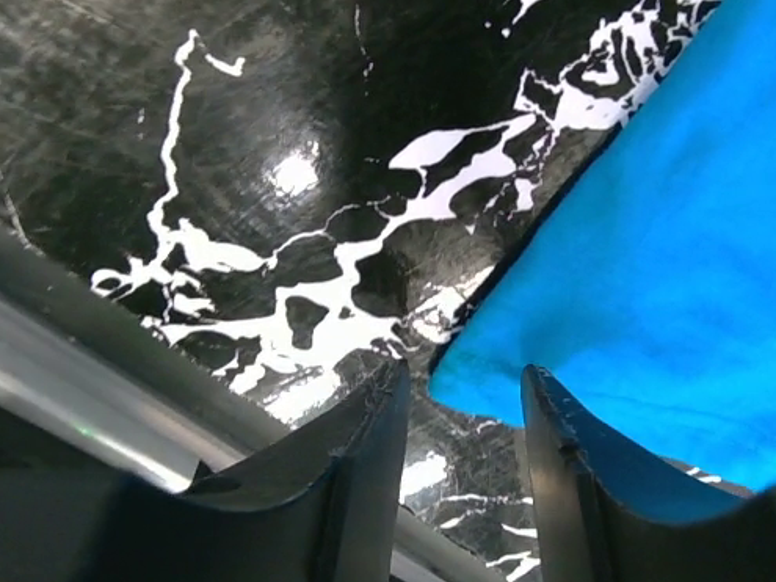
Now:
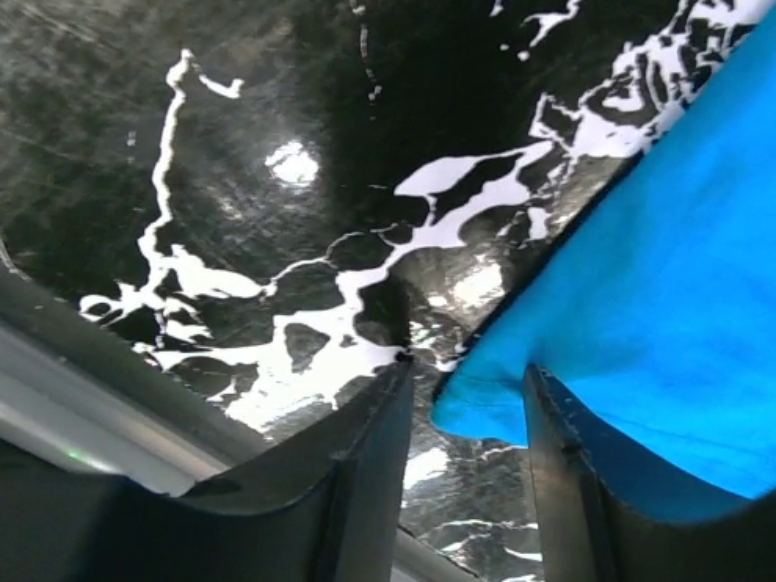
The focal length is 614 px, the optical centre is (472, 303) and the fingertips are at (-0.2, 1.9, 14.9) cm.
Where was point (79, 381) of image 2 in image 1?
[87, 362]
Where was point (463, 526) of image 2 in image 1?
[459, 501]
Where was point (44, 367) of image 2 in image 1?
[55, 348]
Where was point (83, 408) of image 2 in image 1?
[93, 388]
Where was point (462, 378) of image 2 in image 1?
[456, 352]
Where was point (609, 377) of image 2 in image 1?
[598, 349]
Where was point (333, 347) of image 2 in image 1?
[332, 319]
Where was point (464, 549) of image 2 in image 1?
[461, 526]
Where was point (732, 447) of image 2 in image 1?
[718, 416]
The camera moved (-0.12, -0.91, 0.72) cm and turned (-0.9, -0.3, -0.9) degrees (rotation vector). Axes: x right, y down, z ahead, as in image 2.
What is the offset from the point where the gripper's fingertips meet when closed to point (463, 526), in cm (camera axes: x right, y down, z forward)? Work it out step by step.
Match in image 1: (459, 501)
Lens distortion: small
With the camera's turn undone = (459, 501) rotated by (0.9, 0.3, 0.9) degrees = (459, 490)
Disparity in y = 490 - 526 = -36 px
Pixels from centre = 490 - 303 = 187 px
Depth = (focal length * move down - pixels from centre * move ahead) / disparity = (614 * (-0.91) - 187 * 0.72) / (-36) = (-558.74 - 134.64) / (-36) = -693.38 / (-36) = 19.3 cm
Right of the camera = (x - centre x) * depth / focal length = (463 - 472) * 19.3 / 614 = -0.3 cm
Down from the camera = (y - centre y) * depth / focal length = (526 - 303) * 19.3 / 614 = 7.0 cm
Offset = (right, down, depth) - fingertips = (-0.3, 7.0, 19.3) - (-0.2, 1.9, 14.9) = (-0.1, 5.1, 4.4) cm
Is that point where the fingertips would close? no
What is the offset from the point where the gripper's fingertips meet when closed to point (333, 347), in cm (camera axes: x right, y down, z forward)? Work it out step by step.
Match in image 1: (332, 319)
Lens distortion: small
With the camera's turn undone = (332, 319) rotated by (0.9, 0.3, 0.9) degrees = (335, 307)
Disparity in y = 307 - 347 = -40 px
Pixels from centre = 307 - 303 = 4 px
Depth = (focal length * move down - pixels from centre * move ahead) / disparity = (614 * (-0.91) - 4 * 0.72) / (-40) = (-558.74 - 2.88) / (-40) = -561.62 / (-40) = 14.0 cm
Right of the camera = (x - centre x) * depth / focal length = (333 - 472) * 14.0 / 614 = -3.2 cm
Down from the camera = (y - centre y) * depth / focal length = (347 - 303) * 14.0 / 614 = 1.0 cm
Offset = (right, down, depth) - fingertips = (-3.2, 1.0, 14.0) - (-0.2, 1.9, 14.9) = (-3.0, -0.9, -0.9) cm
Is that point where the fingertips would close? maybe
